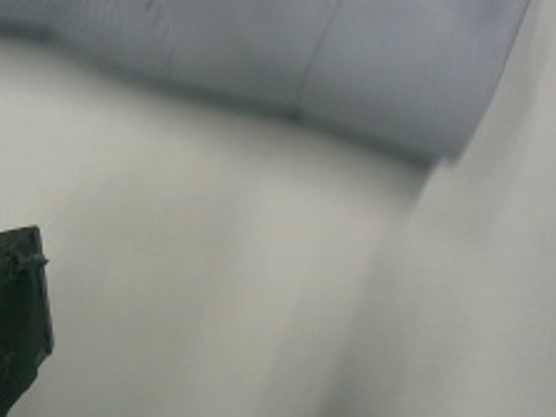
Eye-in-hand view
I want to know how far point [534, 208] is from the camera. 191 mm
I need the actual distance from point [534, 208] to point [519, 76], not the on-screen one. 58 mm
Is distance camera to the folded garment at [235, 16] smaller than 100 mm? no
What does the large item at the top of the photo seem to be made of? Fabric
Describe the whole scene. A grey-blue piece of what looks like folded cloth lies across the top of the view on a plain, pale surface. Part of a dark gripper shows at the left edge. The rest of the surface is empty, with soft shadows across it.
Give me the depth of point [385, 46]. 204 mm
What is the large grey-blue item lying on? A plain pale surface
